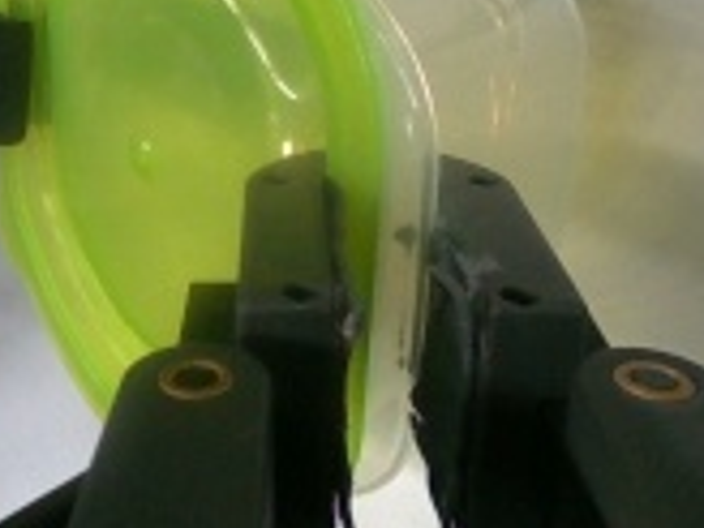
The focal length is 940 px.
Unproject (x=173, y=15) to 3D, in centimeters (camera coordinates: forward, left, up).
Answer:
(12.9, 2.5, 3.5)

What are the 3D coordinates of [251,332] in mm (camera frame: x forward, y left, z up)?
(75, 8, -5)

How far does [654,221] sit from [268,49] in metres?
0.078

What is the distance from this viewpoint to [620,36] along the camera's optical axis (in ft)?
0.568

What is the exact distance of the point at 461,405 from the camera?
7.7 cm

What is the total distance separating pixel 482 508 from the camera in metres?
0.079

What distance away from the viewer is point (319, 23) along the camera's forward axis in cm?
9.7

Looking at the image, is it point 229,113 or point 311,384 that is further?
point 229,113

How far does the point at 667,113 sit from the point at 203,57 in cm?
8.4

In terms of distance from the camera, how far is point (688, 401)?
7.0 cm

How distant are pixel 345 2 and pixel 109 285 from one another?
8.9 cm

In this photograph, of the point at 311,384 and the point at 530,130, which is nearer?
the point at 311,384

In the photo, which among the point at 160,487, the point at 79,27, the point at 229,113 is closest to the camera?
the point at 160,487

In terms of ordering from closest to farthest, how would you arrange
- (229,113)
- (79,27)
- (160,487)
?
(160,487)
(229,113)
(79,27)

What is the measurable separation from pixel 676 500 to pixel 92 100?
0.407 feet

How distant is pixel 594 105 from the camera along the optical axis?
17.3 centimetres

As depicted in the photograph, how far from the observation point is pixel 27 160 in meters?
0.174

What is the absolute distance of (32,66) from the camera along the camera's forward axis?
6.62 inches

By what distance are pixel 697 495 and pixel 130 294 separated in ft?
0.391

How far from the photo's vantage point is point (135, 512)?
56 mm

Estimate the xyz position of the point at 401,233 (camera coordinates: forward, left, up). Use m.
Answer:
(0.098, -0.005, 0.003)

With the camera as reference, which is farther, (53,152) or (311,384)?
(53,152)

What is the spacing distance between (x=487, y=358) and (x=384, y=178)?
0.093 feet
